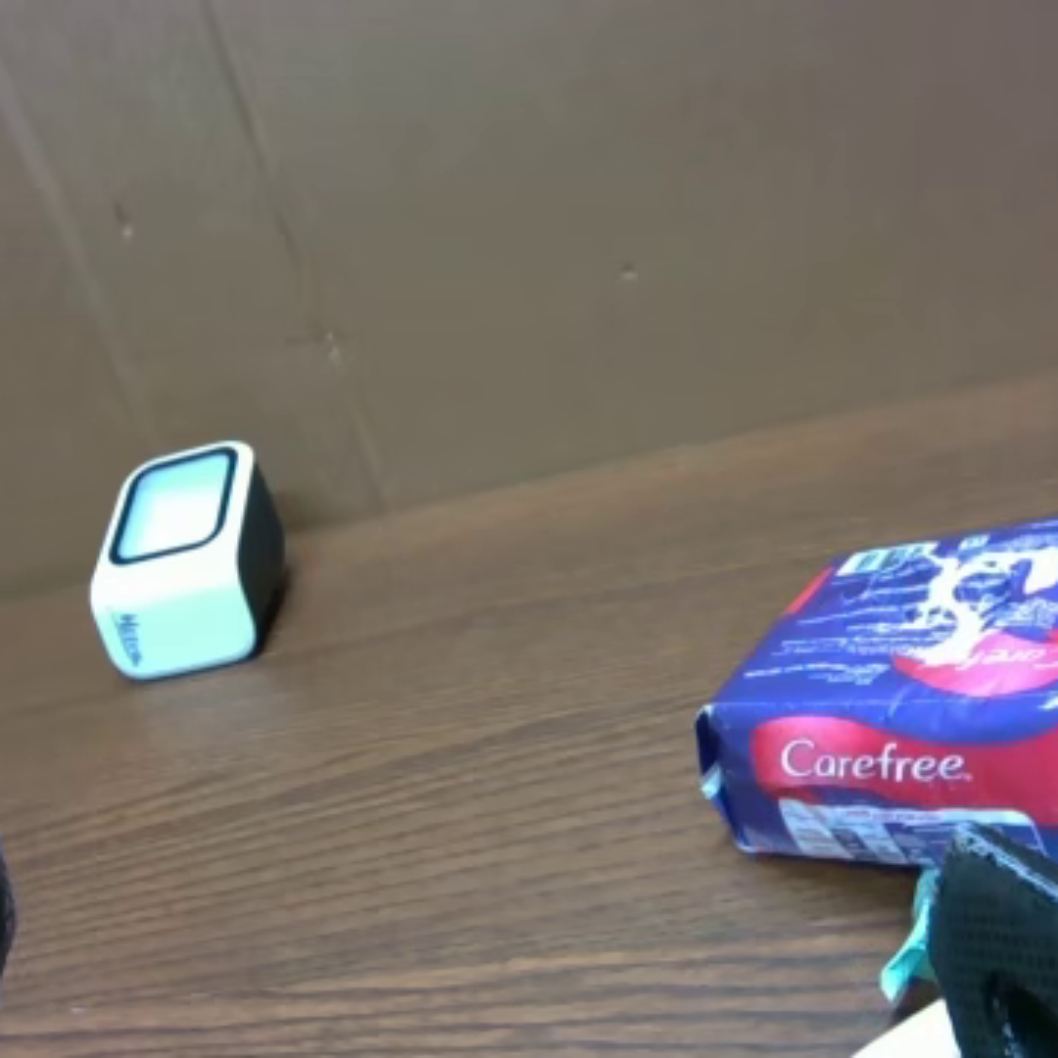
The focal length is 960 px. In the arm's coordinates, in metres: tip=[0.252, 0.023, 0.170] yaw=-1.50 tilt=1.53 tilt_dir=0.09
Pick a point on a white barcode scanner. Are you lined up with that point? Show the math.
White barcode scanner: pixel (189, 571)
Going straight down, the gripper lands: below the picture
Error right in the picture ≈ -0.198 m
Error up in the picture ≈ 0.380 m
Picture right, in the arm's axes = (cos(yaw), sin(yaw)) = (cos(-1.50), sin(-1.50)) = (0.071, -0.997)
Picture up, in the arm's axes = (-sin(yaw), cos(yaw)) = (0.997, 0.071)
Move = error right · picture right + error up · picture up = -0.198 · (0.071, -0.997) + 0.380 · (0.997, 0.071) = (0.365, 0.224) m
Target = tip + move = (0.252, 0.023) + (0.365, 0.224) = (0.617, 0.247) m
Length of the move = √(0.365² + 0.224²) = 0.428 m
Lined up (within 0.02 m)? 0.428 ≥ 0.02, so no
